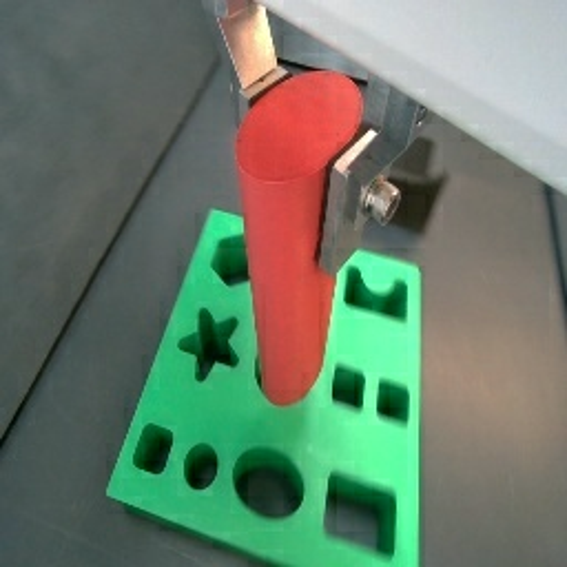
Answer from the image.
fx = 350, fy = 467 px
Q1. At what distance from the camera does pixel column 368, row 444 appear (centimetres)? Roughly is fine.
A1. Approx. 28 cm

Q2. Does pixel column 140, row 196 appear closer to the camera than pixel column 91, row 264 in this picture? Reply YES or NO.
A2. NO

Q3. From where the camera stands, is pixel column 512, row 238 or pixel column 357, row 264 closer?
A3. Pixel column 357, row 264

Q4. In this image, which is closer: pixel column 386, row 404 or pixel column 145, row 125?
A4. Pixel column 386, row 404

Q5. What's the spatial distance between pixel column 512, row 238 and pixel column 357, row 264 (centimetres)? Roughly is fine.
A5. Approx. 25 cm

